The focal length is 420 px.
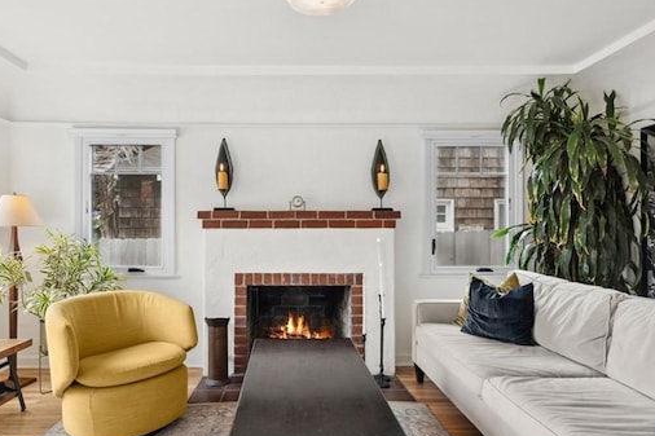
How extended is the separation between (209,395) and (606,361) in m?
2.55

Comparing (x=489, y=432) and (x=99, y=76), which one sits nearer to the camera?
(x=489, y=432)

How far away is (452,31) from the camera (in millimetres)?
2852

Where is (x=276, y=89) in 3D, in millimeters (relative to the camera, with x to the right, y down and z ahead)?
(-447, -1101, 3667)

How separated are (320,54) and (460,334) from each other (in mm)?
2243

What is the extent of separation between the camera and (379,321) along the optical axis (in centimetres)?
366

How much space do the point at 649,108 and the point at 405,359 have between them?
2692 mm

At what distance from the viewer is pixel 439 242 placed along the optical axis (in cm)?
401

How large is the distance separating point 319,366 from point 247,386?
45 cm

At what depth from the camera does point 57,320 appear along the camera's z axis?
2.25 metres

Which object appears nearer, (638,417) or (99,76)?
(638,417)

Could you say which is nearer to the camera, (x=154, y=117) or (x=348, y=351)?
(x=348, y=351)

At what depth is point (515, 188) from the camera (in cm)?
404

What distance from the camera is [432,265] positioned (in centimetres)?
398

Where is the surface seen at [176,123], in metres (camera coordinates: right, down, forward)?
(-1.36, -0.85, 3.78)

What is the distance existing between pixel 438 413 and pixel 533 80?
9.21 ft

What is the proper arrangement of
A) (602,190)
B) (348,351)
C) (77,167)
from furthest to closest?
(77,167) → (602,190) → (348,351)

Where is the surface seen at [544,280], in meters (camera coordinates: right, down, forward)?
(1.50, 0.43, 3.03)

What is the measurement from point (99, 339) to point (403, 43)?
111 inches

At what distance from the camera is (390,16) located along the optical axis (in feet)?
8.61

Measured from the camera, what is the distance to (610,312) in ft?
7.88

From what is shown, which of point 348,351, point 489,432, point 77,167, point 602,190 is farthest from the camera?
point 77,167

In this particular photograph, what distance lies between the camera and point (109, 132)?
3728 mm
